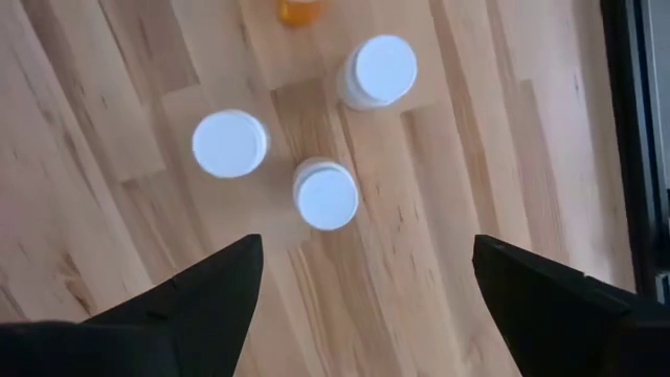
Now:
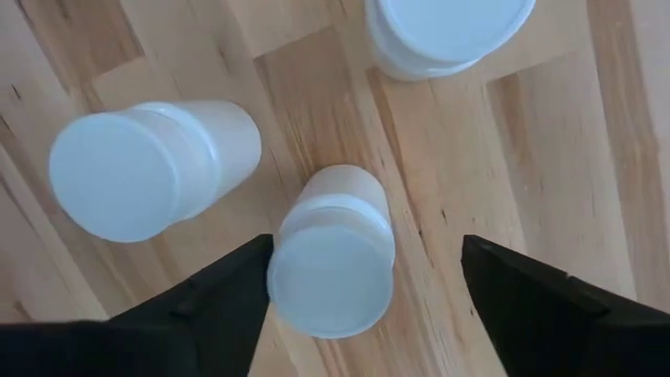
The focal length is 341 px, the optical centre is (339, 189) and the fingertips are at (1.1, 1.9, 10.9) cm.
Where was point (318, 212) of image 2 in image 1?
[319, 168]
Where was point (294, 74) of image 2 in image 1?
[293, 102]
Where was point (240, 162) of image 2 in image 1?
[267, 148]
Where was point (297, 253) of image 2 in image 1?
[315, 184]
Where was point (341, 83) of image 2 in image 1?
[321, 109]
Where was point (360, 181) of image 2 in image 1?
[334, 162]
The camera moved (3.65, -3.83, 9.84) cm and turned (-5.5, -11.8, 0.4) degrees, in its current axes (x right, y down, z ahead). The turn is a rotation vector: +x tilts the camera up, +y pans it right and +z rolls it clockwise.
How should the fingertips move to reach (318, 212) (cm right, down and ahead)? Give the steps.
In image 1: (319, 168)
Lens distortion: small
With the camera's turn undone = (319, 168) rotated by (5.5, 11.8, -0.4) degrees = (390, 134)
Parallax in y = 134 - 212 = -78 px
Pixels from centre = 134 - 189 = -55 px
Depth = (focal length · move down - pixels from centre · move ahead) / parallax = (341 · (-3.83) - (-55) · 9.84) / (-78) = (-1306.03 - (-541.2)) / (-78) = -764.83 / (-78) = 9.8 cm
Right of the camera = (x - centre x) · depth / focal length = (318 - 339) · 9.8 / 341 = -0.6 cm
Down from the camera = (y - centre y) · depth / focal length = (212 - 189) · 9.8 / 341 = 0.7 cm
From the fingertips = (right, down, depth) - fingertips = (-0.6, 0.7, 9.8) - (1.1, 1.9, 10.9) = (-1.7, -1.2, -1.1) cm
Would closing now pinch that exact spot? maybe
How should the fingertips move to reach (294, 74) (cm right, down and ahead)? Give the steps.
In image 1: (293, 102)
Lens distortion: small
With the camera's turn undone = (293, 102) rotated by (5.5, 11.8, -0.4) degrees = (363, 67)
Parallax in x = 363 - 294 = 69 px
Pixels from centre = 363 - 339 = 24 px
Depth = (focal length · move right - pixels from centre · move ahead) / parallax = (341 · 3.65 - 24 · 9.84) / 69 = (1244.65 - 236.16) / 69 = 1008.49 / 69 = 14.6 cm
Right of the camera = (x - centre x) · depth / focal length = (294 - 339) · 14.6 / 341 = -1.9 cm
Down from the camera = (y - centre y) · depth / focal length = (74 - 189) · 14.6 / 341 = -4.9 cm
From the fingertips = (right, down, depth) - fingertips = (-1.9, -4.9, 14.6) - (1.1, 1.9, 10.9) = (-3.0, -6.8, 3.7) cm
Would closing now pinch that exact spot? no
